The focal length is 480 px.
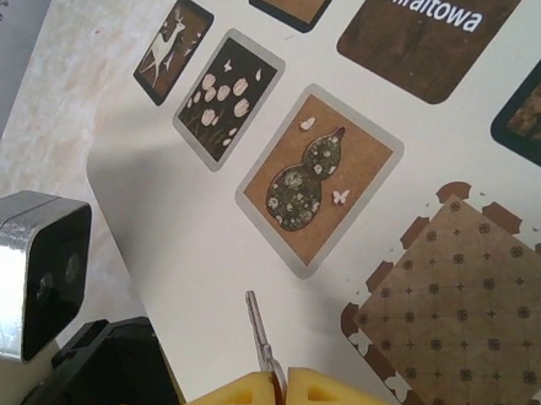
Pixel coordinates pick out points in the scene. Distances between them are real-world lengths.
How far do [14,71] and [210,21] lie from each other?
0.639 m

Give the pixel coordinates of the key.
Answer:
(261, 339)

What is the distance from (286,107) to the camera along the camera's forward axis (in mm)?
135

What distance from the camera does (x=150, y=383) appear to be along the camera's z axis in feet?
0.620

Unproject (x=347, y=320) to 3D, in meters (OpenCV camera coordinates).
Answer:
(0.017, 0.025, 0.102)

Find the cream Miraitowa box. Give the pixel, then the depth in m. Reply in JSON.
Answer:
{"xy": [469, 100], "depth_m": 0.098}

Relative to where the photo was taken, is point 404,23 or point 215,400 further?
point 404,23

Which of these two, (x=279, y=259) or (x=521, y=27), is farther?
(x=279, y=259)

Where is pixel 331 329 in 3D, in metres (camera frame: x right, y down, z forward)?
(0.013, 0.028, 0.105)

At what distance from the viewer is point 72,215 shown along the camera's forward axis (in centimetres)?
15.7

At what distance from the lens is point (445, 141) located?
0.099 metres

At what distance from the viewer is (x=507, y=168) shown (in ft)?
0.292

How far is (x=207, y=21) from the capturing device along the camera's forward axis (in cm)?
17.7

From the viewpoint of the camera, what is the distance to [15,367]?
0.535ft

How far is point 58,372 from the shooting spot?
17.2 centimetres

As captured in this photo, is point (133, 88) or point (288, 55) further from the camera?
point (133, 88)

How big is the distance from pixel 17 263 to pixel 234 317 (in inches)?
2.50

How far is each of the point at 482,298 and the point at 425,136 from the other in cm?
3.6

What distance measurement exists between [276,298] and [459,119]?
58 millimetres
